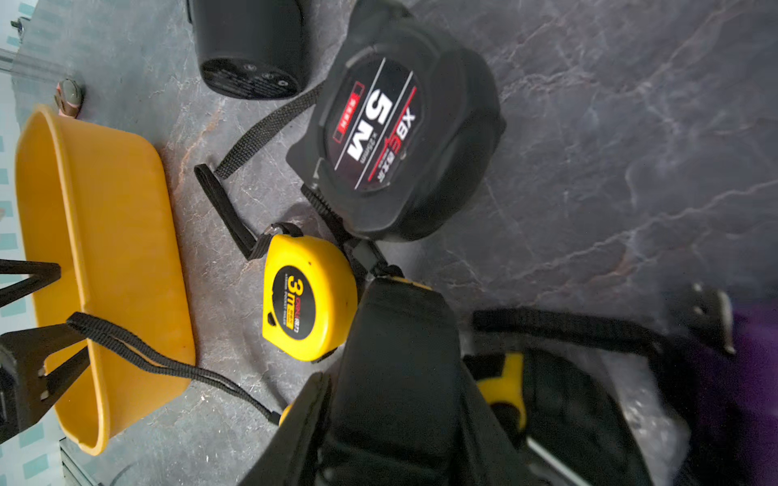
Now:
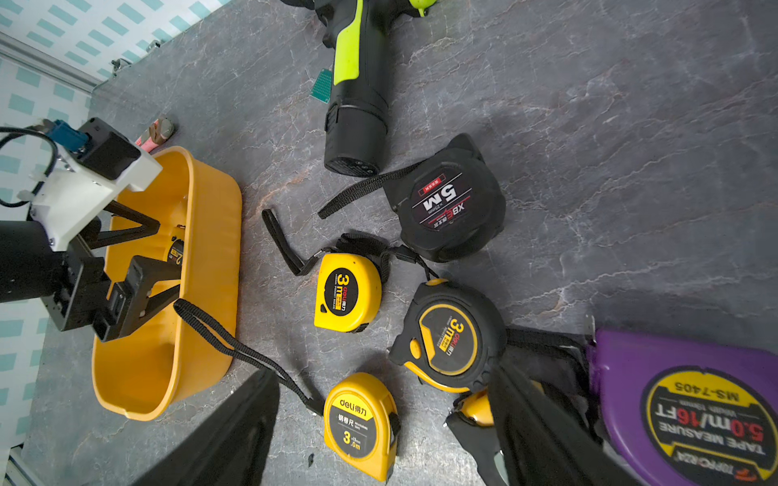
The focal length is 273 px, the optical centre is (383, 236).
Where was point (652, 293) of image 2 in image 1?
out of view
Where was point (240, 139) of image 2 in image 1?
[144, 85]
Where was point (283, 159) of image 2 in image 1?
[191, 100]
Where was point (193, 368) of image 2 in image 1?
[129, 391]
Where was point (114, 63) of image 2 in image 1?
[16, 25]
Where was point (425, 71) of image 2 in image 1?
out of view
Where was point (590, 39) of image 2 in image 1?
out of view
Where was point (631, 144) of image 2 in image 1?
out of view
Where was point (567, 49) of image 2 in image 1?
out of view
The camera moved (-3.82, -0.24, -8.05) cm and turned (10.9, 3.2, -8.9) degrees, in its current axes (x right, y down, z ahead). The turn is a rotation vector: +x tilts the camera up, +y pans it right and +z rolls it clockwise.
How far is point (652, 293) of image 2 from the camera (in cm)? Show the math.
Same point in image 1: out of view, so can't triangulate
Depth by eye ≈ 15.4 cm
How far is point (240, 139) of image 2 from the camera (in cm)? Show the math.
Same point in image 1: (144, 85)
Lens distortion: small, but non-square pixels can throw off triangulation
Depth by eye ≈ 34.8 cm
